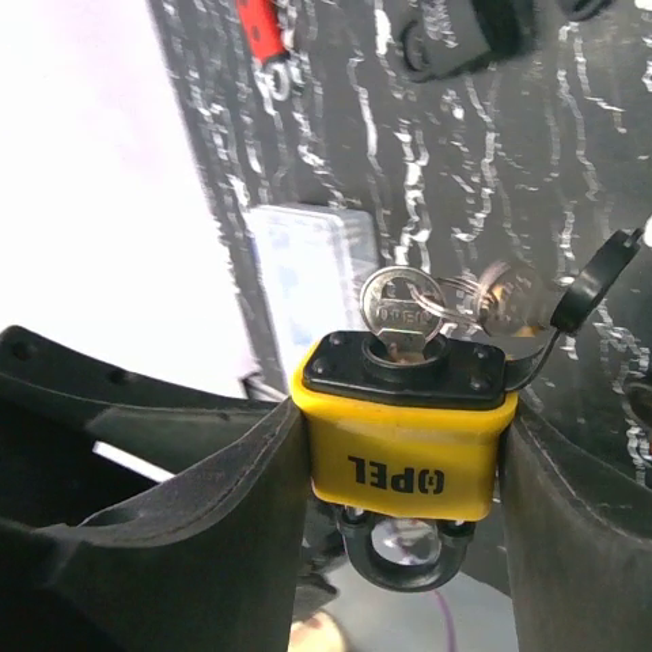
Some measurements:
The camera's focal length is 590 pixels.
How broad is the yellow padlock at pixel [406, 427]? I need it in cm.
Answer:
About 4.2cm across.
Compute the depth of the key at pixel [402, 325] in camera coordinates. I need it in cm.
Answer:
It's roughly 12.9cm from the lens.
Please report the distance between the lens and the yellow padlock at pixel [406, 427]. I need it in cm.
Answer:
Close to 12.5cm.
